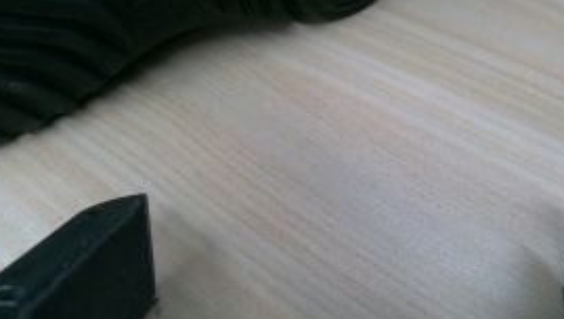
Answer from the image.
Input: How far does the spot at pixel (x=374, y=185) lie from the point of view of this shot?
Output: 11.1 centimetres.
Input: Can you tell me whether the spot at pixel (x=275, y=7) or the spot at pixel (x=491, y=271) is closer to the camera?
Output: The spot at pixel (x=491, y=271).
Input: What depth does the camera see the spot at pixel (x=428, y=202) at?
Output: 10.8 centimetres.
